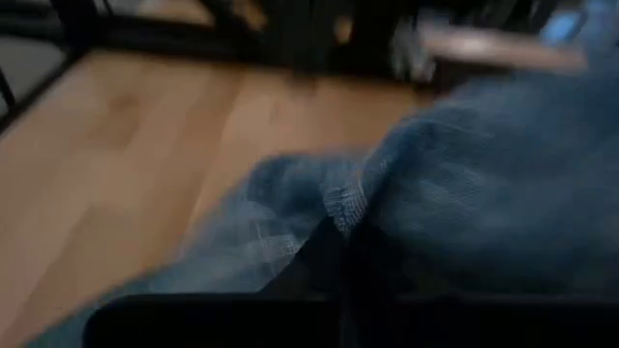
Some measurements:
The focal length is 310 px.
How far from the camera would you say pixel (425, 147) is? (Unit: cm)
Roughly 13 centimetres from the viewpoint.
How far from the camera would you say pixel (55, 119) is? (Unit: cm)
Roughly 32 centimetres from the viewpoint.
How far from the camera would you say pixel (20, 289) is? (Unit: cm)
Roughly 21 centimetres from the viewpoint.
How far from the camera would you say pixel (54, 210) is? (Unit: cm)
Roughly 25 centimetres from the viewpoint.
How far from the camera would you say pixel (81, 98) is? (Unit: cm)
Roughly 34 centimetres from the viewpoint.
